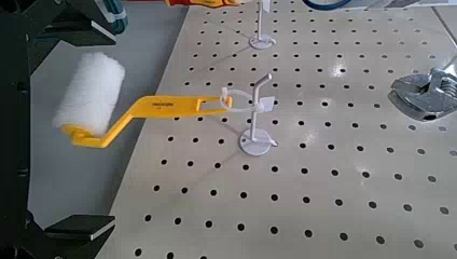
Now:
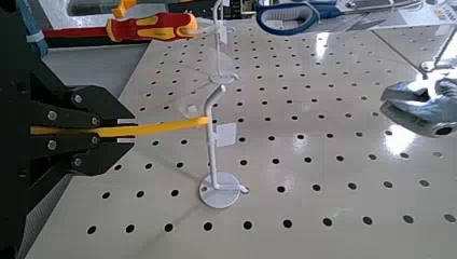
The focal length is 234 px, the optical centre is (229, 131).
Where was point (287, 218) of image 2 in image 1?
[304, 167]
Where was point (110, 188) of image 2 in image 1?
[172, 133]
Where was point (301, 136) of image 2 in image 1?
[325, 103]
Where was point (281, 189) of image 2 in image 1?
[303, 145]
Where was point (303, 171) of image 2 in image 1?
[322, 132]
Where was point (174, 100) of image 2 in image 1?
[217, 62]
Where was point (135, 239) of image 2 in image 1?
[194, 171]
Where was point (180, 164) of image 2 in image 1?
[225, 119]
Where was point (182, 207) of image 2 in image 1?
[227, 152]
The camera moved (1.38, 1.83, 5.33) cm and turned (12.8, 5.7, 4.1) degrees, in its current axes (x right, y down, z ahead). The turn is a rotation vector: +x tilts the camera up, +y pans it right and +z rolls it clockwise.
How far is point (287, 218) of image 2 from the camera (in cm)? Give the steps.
Match in image 1: (304, 167)
Lens distortion: small
Without the rotation = (304, 167) rotated by (-12.8, -5.7, -4.1) degrees = (287, 217)
Parallax in y = 217 − 218 = -1 px, too small to triangulate
Depth by eye ≈ 17.1 cm
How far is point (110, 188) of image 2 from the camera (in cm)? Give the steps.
Match in image 1: (172, 133)
Lens distortion: small
Without the rotation = (172, 133) rotated by (-12.8, -5.7, -4.1) degrees = (147, 192)
Parallax in x = 147 − 110 = 37 px
Pixels from centre = 147 − 229 = -82 px
Depth = (focal length × move right − pixels from centre × move ahead) ÷ parallax = (234 × 1.38 − (-82) × 5.33) ÷ 37 = (322.92 − (-437.06)) ÷ 37 = 759.98 ÷ 37 = 20.5 cm
